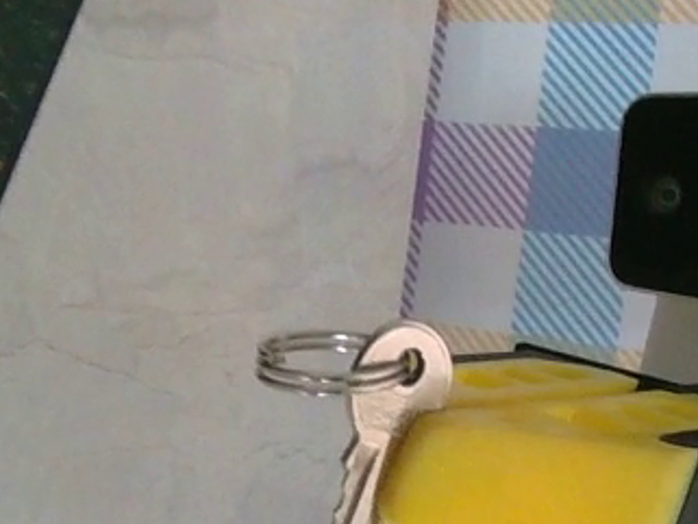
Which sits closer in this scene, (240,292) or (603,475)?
(603,475)

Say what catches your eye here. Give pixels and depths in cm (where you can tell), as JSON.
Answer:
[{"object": "wire split ring", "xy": [307, 357]}, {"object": "key", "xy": [364, 507], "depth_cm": 11.2}]

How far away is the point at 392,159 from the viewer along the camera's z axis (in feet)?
2.047

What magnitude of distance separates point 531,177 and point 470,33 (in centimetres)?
13.8

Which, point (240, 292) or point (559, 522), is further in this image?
point (240, 292)

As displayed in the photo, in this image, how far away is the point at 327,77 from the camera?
0.508 m

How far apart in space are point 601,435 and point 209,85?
0.315 meters

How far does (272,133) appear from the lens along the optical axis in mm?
451

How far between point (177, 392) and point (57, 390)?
8.2 cm

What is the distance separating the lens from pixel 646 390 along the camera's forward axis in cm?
15.3

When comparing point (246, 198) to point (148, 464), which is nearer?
point (148, 464)

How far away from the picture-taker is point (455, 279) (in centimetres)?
74.0

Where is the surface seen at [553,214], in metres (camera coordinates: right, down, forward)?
(0.171, -0.040, 0.715)

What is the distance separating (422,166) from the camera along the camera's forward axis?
0.758m

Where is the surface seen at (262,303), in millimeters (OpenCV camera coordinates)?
(-47, 22, 460)

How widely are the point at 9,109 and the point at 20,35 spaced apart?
1.5 cm

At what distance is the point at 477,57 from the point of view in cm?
74.7

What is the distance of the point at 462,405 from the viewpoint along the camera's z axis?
11.7 centimetres
